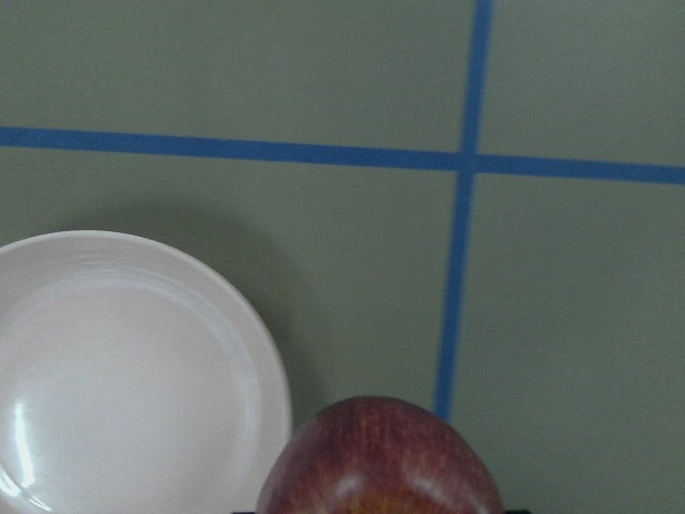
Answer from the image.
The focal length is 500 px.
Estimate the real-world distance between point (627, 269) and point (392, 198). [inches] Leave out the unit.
6.1

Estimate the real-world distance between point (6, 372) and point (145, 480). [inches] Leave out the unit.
4.0

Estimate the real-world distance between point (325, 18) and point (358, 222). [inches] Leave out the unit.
4.7

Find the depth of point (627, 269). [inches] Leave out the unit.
12.3

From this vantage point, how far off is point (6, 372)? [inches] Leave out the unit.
11.3

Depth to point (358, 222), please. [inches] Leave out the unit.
11.8

